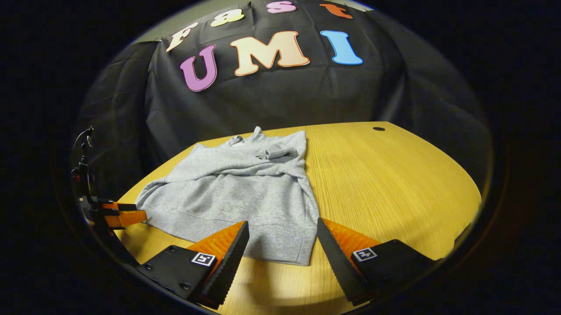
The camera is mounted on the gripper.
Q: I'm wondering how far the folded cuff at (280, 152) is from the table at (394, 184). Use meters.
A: 0.249 m
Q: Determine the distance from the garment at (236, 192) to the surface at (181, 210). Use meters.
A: 0.112 m
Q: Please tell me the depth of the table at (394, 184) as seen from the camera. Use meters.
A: 0.193 m
